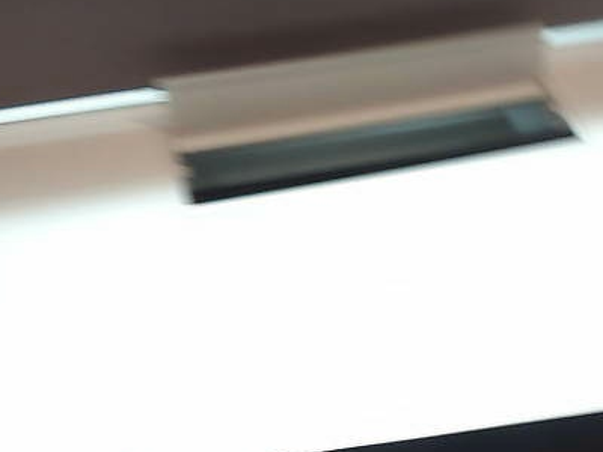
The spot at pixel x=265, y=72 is 5.5 cm above the tabletop.
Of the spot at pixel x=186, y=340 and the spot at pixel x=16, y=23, the spot at pixel x=16, y=23 is higher.
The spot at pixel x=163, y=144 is 0.0 cm above the tabletop.
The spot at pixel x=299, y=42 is 6.1 cm above the tabletop.
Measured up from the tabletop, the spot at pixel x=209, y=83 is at 5.0 cm.
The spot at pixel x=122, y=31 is 9.1 cm above the tabletop.
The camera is 44.1 cm above the tabletop.
